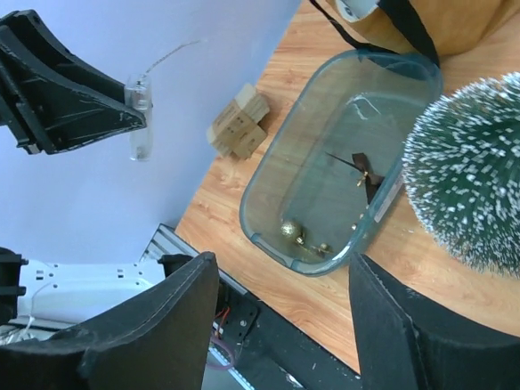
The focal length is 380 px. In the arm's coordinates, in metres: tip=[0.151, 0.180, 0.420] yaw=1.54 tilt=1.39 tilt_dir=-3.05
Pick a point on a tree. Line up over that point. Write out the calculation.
Tree: at (497, 138)
Where the gripper would land: (480, 357)
Error right in the picture ~ 0.086 m
Error up in the picture ~ 0.057 m
Picture right, in the arm's axes = (cos(yaw), sin(yaw)) = (cos(1.54), sin(1.54)) = (0.031, 1.000)
Picture up, in the arm's axes = (-sin(yaw), cos(yaw)) = (-1.000, 0.031)
Move = error right * picture right + error up * picture up = 0.086 * (0.031, 1.000) + 0.057 * (-1.000, 0.031) = (-0.054, 0.088) m
Target = tip + move = (0.151, 0.180) + (-0.054, 0.088) = (0.097, 0.268) m
Length of the move = sqrt((-0.054)**2 + 0.088**2) = 0.103 m
Lined up already (within 0.02 m)? 0.103 >= 0.02, so no
